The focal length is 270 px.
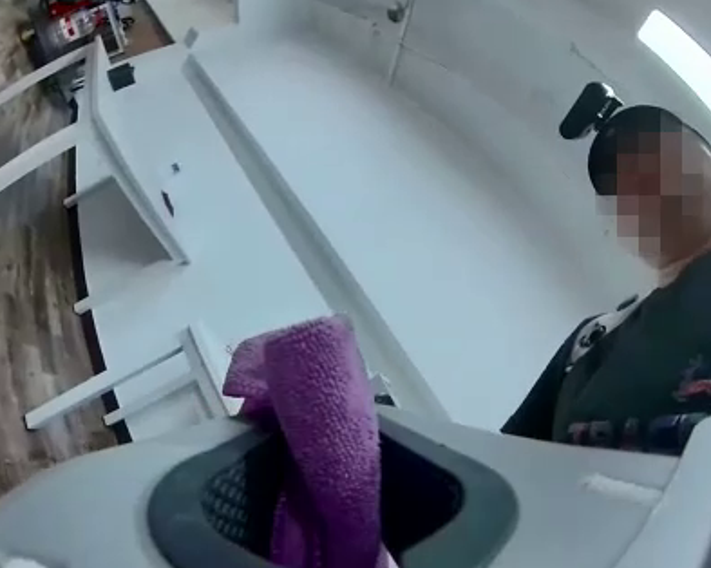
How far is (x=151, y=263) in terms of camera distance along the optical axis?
4.334 feet

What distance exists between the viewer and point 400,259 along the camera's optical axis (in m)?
1.536

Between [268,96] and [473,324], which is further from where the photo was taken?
[268,96]

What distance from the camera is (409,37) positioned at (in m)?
1.983

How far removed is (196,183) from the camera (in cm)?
160.2

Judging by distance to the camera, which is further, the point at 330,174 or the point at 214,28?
the point at 214,28

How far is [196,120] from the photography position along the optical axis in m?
1.842

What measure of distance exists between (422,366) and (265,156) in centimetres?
159.4

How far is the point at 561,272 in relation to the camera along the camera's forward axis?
6.018 feet

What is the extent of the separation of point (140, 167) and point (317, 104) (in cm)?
156.5

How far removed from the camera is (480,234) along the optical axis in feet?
5.774

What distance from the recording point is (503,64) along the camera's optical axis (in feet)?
5.277

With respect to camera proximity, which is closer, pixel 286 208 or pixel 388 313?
pixel 388 313

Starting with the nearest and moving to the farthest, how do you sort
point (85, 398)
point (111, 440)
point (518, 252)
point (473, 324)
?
point (85, 398)
point (111, 440)
point (473, 324)
point (518, 252)

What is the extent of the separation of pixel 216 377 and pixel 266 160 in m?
1.480

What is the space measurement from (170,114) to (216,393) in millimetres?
2439

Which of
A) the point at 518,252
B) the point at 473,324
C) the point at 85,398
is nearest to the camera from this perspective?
the point at 85,398

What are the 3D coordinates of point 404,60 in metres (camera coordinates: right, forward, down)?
(0.508, 2.110, -2.058)

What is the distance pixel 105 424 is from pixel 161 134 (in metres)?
2.109

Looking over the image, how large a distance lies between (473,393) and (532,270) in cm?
99.4

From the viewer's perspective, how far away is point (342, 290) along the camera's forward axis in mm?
1512

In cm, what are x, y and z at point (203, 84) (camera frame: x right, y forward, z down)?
(-144.0, 204.8, -197.3)

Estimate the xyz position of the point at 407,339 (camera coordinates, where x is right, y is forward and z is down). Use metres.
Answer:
(0.263, 1.357, 0.275)
